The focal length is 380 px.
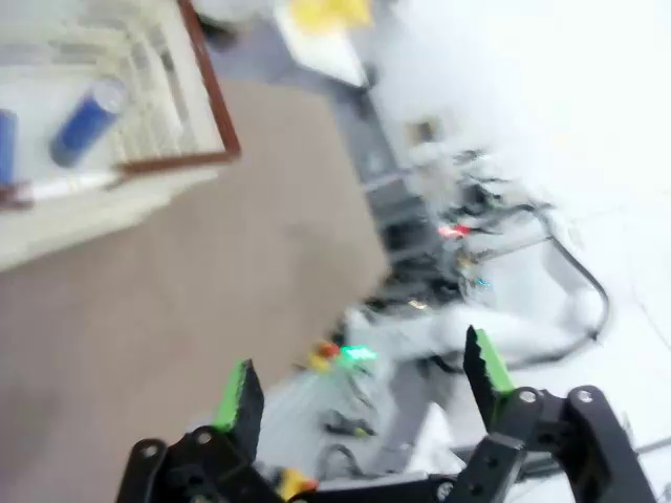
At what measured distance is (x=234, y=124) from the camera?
2.306 ft

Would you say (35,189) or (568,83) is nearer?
(35,189)

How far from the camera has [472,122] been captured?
3736 millimetres

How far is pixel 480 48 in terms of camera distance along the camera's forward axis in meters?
3.353

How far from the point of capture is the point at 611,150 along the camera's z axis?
312.6 centimetres

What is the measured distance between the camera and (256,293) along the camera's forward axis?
0.641 metres

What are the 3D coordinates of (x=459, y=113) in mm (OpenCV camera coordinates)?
(1335, -1555, 3760)

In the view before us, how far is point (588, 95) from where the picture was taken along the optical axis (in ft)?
9.925

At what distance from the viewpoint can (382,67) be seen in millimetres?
3933

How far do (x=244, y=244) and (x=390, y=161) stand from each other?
3968mm

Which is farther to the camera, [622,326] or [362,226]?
[622,326]

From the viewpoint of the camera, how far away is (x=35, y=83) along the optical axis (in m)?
0.343

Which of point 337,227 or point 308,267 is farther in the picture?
point 337,227

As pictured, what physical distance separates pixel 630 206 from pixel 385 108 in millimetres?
3020

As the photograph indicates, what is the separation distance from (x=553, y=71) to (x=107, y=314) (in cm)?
416.6

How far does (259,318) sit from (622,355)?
3.978m

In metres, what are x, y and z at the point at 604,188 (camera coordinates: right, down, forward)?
(2.874, -0.747, 3.317)
